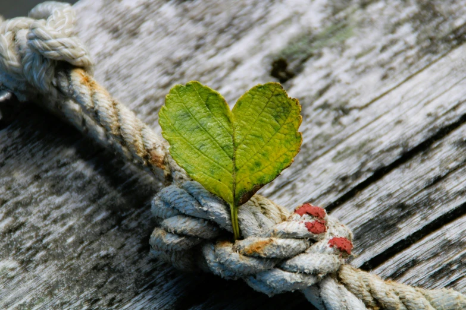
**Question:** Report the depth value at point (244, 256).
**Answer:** approx. 248 millimeters

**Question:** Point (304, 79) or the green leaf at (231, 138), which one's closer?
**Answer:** the green leaf at (231, 138)

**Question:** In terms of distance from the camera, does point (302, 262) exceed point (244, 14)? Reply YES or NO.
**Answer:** NO

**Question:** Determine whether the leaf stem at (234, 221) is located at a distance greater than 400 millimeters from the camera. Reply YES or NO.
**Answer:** NO

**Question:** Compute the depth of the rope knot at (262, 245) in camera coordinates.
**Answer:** approx. 246 millimeters

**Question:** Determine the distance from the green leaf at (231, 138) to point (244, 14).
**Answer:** approx. 94 millimeters

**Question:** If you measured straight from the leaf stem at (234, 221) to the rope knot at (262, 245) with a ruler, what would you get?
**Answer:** approx. 16 millimeters

